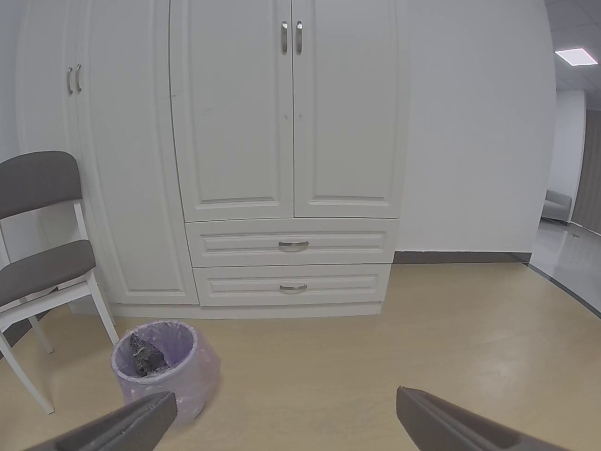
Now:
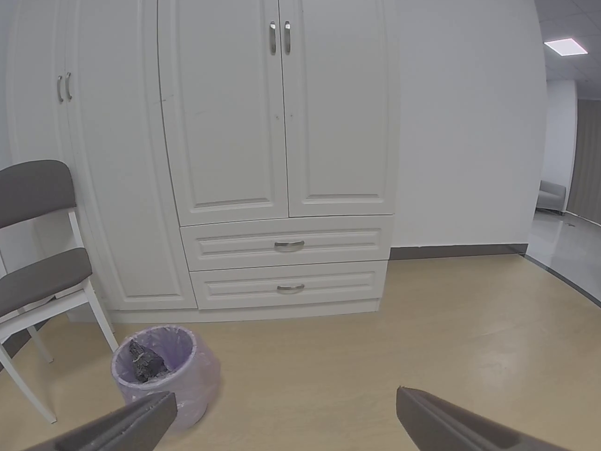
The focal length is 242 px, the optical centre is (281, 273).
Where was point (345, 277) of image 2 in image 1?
[348, 279]
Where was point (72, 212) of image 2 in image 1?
[77, 204]
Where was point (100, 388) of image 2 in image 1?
[99, 381]
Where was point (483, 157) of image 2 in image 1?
[490, 164]
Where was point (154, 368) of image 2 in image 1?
[154, 363]
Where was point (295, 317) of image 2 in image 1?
[297, 318]
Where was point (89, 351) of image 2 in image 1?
[90, 343]
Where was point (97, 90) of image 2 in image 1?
[106, 83]
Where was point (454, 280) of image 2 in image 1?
[457, 286]
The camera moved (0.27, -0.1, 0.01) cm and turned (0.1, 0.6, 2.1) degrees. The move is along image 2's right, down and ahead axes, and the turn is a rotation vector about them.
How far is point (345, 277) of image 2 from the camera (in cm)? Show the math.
Match in image 1: (348, 279)
Lens distortion: small
With the camera's turn undone = (348, 279) rotated by (-0.1, -0.6, -2.1) degrees = (345, 277)
Parallax in x = 345 − 345 = 0 px, too small to triangulate
Depth by eye ≈ 95.9 cm
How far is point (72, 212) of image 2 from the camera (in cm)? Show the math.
Match in image 1: (77, 204)
Lens distortion: too large to triangulate
Depth by eye ≈ 73.5 cm
